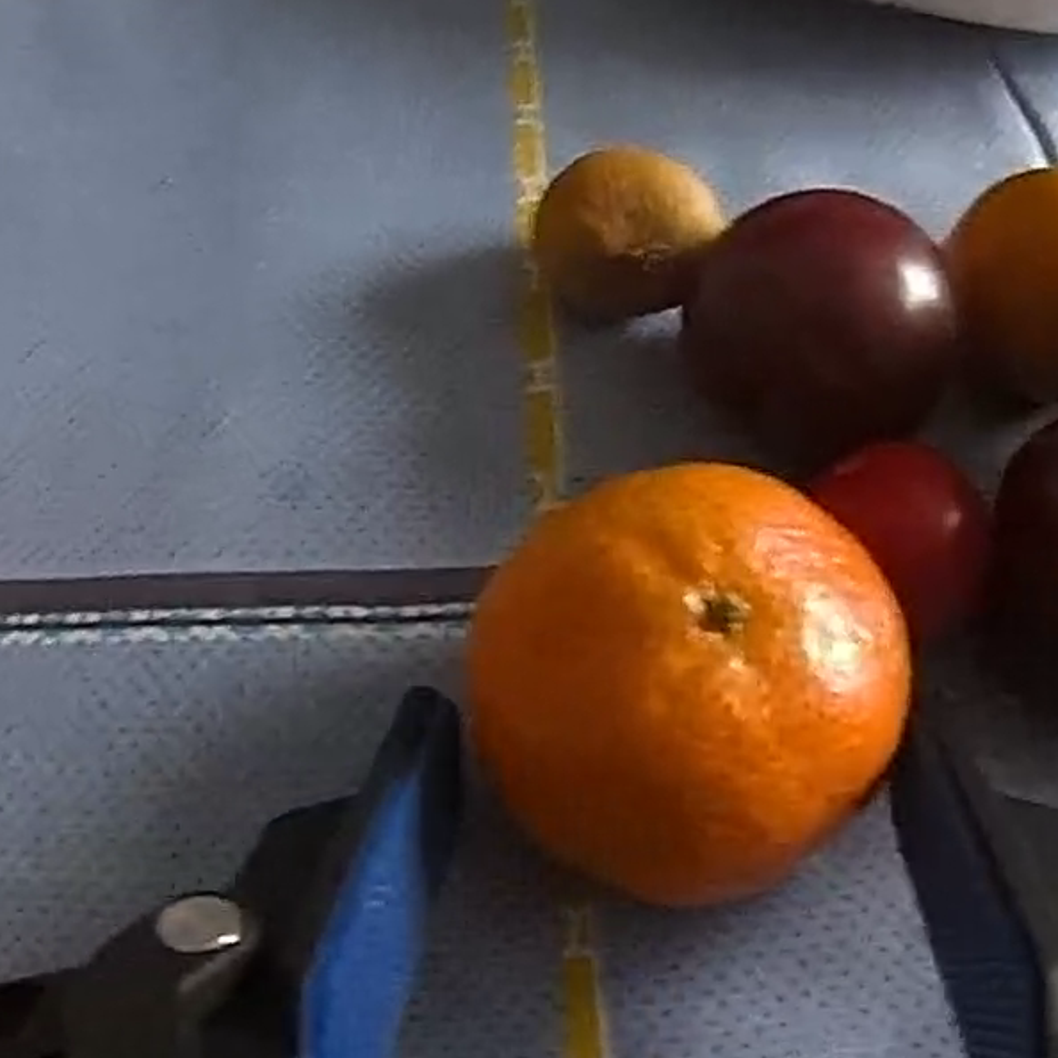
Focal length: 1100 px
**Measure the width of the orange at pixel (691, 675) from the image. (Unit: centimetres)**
Around 4.5 centimetres.

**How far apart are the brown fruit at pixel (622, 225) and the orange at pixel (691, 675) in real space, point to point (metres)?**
Around 0.081 metres.

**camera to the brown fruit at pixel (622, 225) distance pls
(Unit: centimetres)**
Around 16.0 centimetres.

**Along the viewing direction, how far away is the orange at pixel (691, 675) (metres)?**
Around 0.099 metres.

